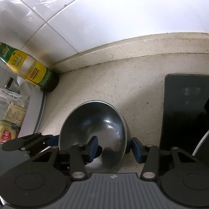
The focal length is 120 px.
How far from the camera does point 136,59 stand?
0.251 m

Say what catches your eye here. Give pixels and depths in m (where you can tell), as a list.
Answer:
- black glass cooktop (185,104)
- black bowl (94,125): 0.181 m
- yellow-labelled oil bottle (24,62): 0.266 m

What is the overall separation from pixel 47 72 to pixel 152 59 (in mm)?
293

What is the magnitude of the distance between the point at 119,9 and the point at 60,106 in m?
0.272

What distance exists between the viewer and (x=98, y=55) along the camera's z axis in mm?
279

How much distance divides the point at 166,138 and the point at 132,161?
6.2cm

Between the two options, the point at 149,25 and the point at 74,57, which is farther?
the point at 74,57

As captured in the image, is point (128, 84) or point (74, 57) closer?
point (128, 84)

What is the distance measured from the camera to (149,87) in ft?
0.679

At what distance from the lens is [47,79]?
1.111 ft

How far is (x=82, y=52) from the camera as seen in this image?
0.962 feet

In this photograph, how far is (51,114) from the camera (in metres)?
0.328

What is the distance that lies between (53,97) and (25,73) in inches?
4.62

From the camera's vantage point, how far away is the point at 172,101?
172 mm

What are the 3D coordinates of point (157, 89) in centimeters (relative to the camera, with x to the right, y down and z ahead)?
(9.4, -2.8, 19.8)

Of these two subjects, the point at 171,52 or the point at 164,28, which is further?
the point at 171,52

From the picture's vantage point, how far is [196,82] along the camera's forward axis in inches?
6.37

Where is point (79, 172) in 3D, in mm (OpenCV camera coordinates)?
(-15, 37, 59)
